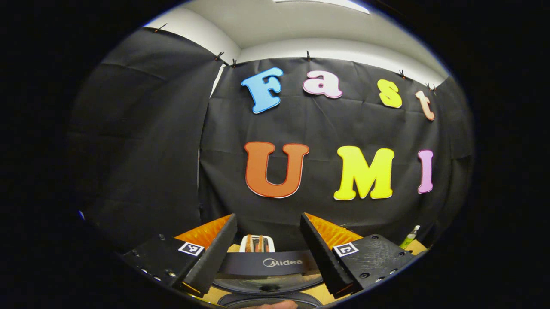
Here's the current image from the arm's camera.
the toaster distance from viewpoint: 0.404 m
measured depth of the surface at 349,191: 0.551 m
